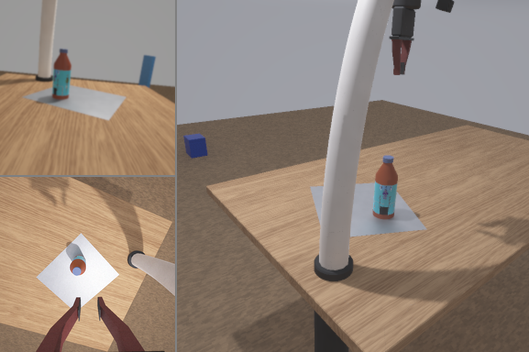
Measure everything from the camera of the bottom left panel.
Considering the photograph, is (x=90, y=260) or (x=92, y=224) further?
(x=90, y=260)

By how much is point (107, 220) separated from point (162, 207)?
3.771 feet

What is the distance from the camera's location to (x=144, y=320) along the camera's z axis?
157.6 centimetres

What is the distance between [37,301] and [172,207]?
1.67m

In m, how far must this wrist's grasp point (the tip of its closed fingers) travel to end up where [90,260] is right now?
0.41

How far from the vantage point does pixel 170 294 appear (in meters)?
1.49

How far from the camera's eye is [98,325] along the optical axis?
64.2 centimetres

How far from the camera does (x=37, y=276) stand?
0.57m

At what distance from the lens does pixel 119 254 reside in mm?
550

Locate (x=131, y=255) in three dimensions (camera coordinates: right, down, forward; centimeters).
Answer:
(21.5, -4.2, 53.3)

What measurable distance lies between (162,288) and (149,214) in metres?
1.33

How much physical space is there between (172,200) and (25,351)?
283.2cm

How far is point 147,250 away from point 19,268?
0.66 m

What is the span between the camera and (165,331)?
63.96 inches

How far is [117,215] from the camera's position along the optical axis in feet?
1.67

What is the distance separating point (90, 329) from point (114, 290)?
28.5cm

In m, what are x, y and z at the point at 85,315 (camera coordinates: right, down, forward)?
(-0.013, 0.293, 0.625)

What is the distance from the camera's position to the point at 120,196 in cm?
120.9

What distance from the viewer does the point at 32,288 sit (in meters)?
0.58

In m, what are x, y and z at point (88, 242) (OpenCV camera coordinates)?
(0.007, -0.110, 0.534)

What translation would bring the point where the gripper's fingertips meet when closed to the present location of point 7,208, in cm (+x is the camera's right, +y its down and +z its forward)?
(-36.3, -30.7, 34.3)
